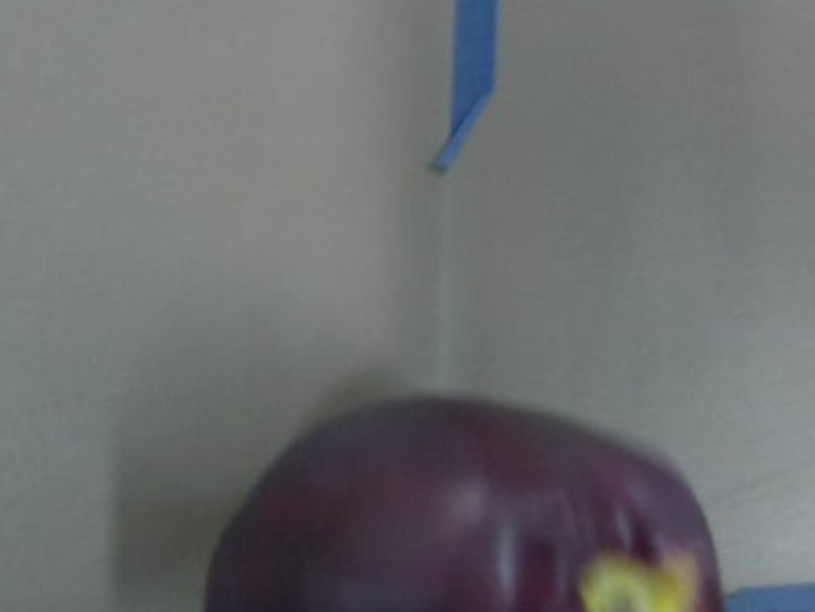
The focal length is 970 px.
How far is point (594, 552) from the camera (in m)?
0.161
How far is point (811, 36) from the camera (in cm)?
23.6
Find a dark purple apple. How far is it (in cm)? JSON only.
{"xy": [462, 596], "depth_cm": 15.3}
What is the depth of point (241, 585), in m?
0.178
